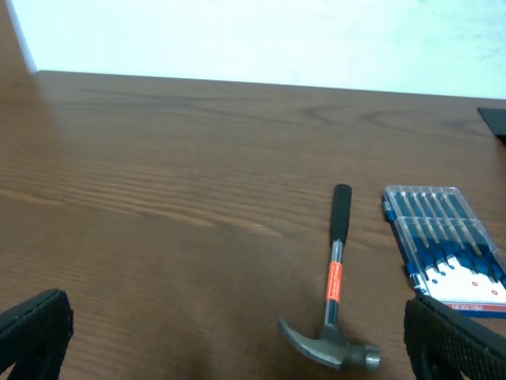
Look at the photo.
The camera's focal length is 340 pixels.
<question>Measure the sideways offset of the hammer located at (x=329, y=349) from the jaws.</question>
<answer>right by 0.056 m</answer>
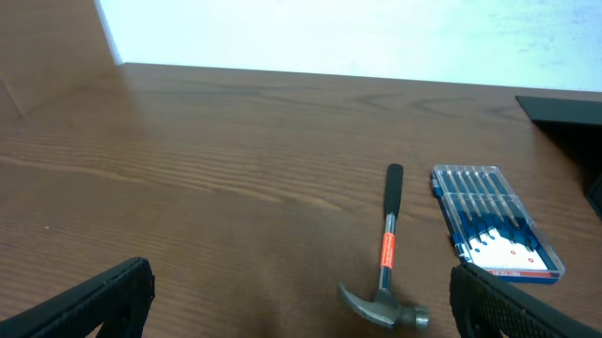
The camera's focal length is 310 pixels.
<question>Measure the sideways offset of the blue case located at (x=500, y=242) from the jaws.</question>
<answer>right by 0.172 m</answer>
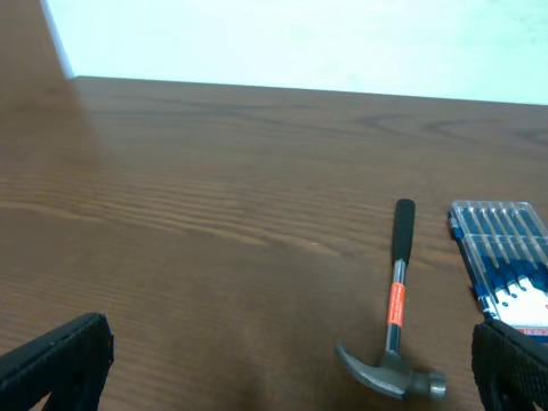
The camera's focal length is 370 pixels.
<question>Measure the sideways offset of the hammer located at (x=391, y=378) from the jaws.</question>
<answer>right by 0.056 m</answer>
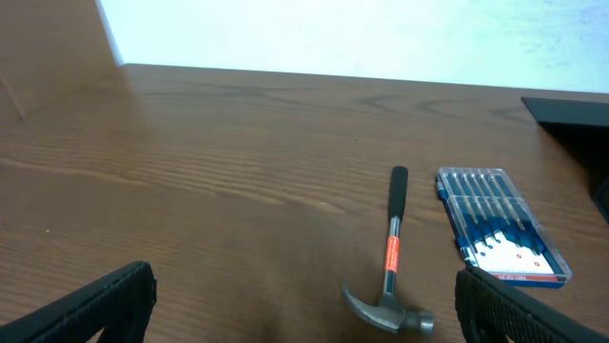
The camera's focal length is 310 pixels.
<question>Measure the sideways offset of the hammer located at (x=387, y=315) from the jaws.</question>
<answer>right by 0.056 m</answer>
